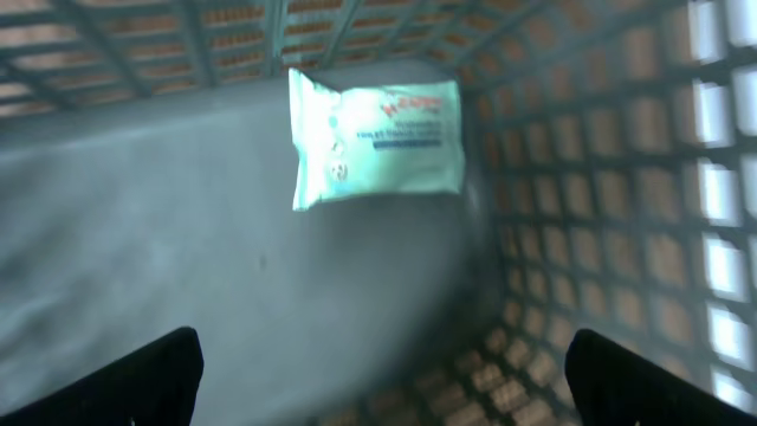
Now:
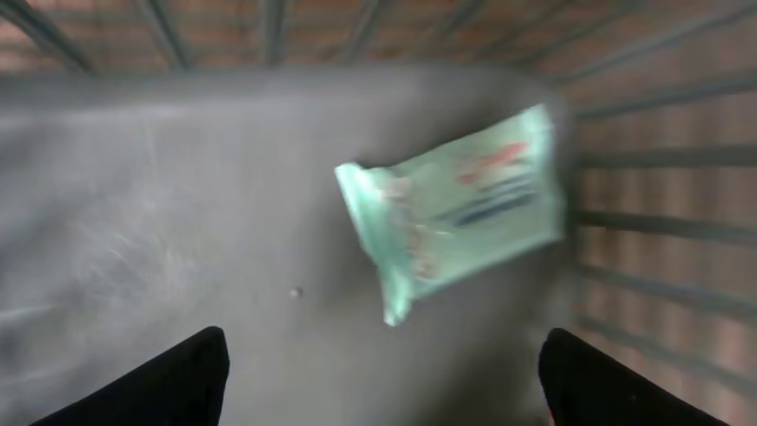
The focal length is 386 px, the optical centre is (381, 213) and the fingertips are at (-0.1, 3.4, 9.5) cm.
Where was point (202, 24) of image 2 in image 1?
[153, 66]
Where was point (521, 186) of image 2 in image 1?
[431, 131]
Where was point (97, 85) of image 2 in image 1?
[81, 120]
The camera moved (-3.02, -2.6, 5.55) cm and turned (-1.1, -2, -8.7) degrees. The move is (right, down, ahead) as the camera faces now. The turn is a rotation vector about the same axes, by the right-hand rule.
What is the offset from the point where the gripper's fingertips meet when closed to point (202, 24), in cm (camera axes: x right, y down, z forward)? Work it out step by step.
Match in image 1: (153, 66)
Lens distortion: small
Without the rotation = (153, 66) rotated by (1.1, 2, 8.7) degrees = (194, 29)
Parallax in x = 194 - 202 = -8 px, too small to triangulate
Depth by eye ≈ 12.8 cm
Right of the camera = (x - centre x) · depth / focal length = (202 - 381) · 12.8 / 386 = -5.9 cm
Down from the camera = (y - centre y) · depth / focal length = (24 - 213) · 12.8 / 386 = -6.3 cm
Offset = (right, down, depth) - fingertips = (-5.9, -6.3, 12.8) - (-0.1, 3.4, 9.5) = (-5.8, -9.7, 3.3) cm
Between the fingers? no
